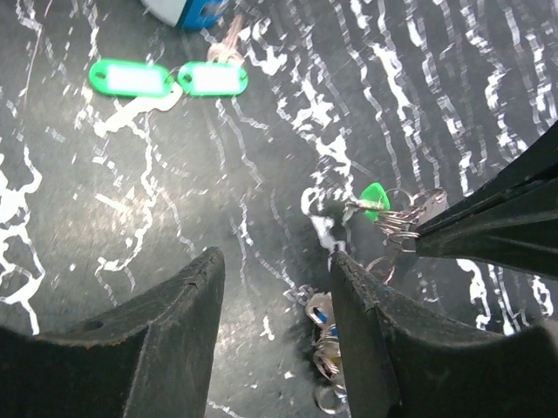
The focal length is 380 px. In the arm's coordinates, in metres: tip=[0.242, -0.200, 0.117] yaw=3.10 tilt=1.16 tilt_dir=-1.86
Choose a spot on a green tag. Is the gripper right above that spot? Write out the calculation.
Green tag: at (207, 78)
Spot straight below the gripper: (198, 271)
Error right in the picture ≈ -0.002 m
Error up in the picture ≈ 0.131 m
Picture right, in the arm's axes = (cos(yaw), sin(yaw)) = (cos(3.10), sin(3.10)) = (-0.999, 0.042)
Picture up, in the arm's axes = (-sin(yaw), cos(yaw)) = (-0.042, -0.999)
Move = error right × picture right + error up × picture up = -0.002 × (-0.999, 0.042) + 0.131 × (-0.042, -0.999) = (-0.004, -0.131) m
New position = tip + move = (0.242, -0.200) + (-0.004, -0.131) = (0.238, -0.331) m
Distance to move = √((-0.004)² + (-0.131)²) = 0.131 m
Lined up (within 0.02 m)? 0.131 ≥ 0.02, so no
